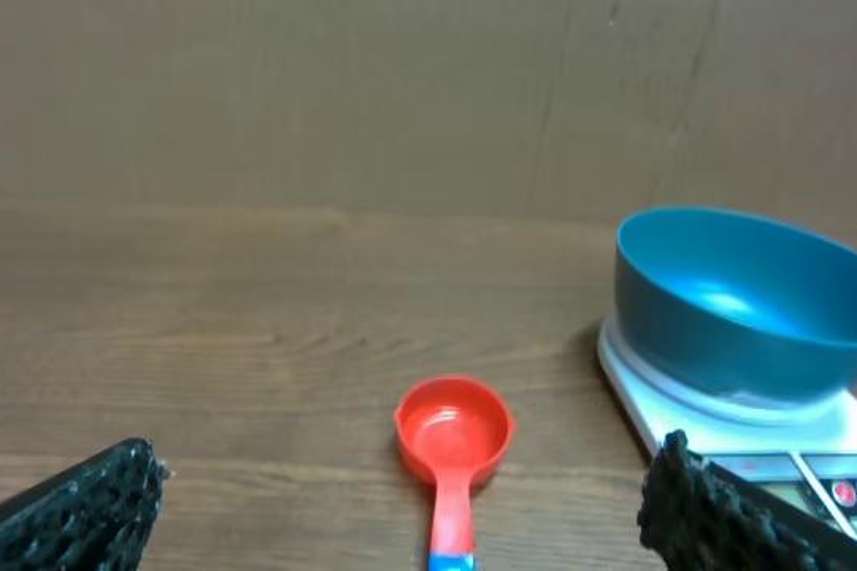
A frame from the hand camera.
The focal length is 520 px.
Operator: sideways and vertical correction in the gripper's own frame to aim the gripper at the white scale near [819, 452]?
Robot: 23.6 cm right, 14.3 cm down.
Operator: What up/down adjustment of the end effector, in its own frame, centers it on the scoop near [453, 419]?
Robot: 13.6 cm down.
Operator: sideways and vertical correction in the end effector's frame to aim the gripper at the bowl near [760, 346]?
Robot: 17.8 cm right, 7.0 cm down.
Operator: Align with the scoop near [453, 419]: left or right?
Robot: Right.
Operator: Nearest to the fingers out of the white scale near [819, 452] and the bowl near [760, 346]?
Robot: The bowl.
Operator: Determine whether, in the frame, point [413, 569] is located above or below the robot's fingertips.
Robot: Below.
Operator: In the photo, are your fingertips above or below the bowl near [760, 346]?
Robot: Below.
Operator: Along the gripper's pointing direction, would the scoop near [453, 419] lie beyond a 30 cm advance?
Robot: No.
